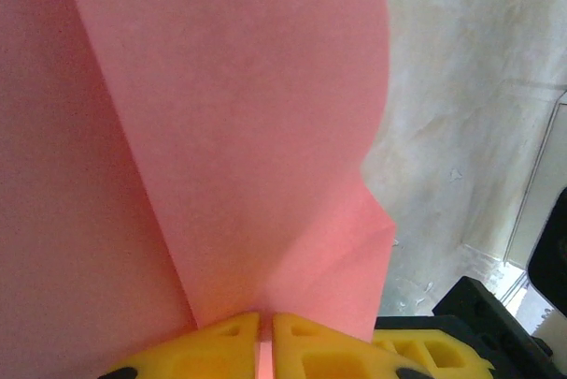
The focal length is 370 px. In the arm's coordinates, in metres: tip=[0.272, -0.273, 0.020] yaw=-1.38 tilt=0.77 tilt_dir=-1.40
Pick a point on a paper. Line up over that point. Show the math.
Paper: pixel (232, 137)
Spot straight below the gripper: (247, 316)
Offset right in the image: about -0.007 m
Offset up in the image: about 0.052 m
Image right, in the arm's axes = (cos(yaw), sin(yaw)) = (cos(-1.38), sin(-1.38)) = (0.190, -0.982)
Image up, in the arm's axes = (-sin(yaw), cos(yaw)) = (0.982, 0.190)
Move = offset right * image right + offset up * image up = -0.007 * (0.190, -0.982) + 0.052 * (0.982, 0.190) = (0.050, 0.017) m
Goal = tip + move = (0.272, -0.273) + (0.050, 0.017) = (0.322, -0.256) m
Length of the move = sqrt(0.050^2 + 0.017^2) = 0.053 m
Lined up already (within 0.02 m)? 0.053 >= 0.02, so no
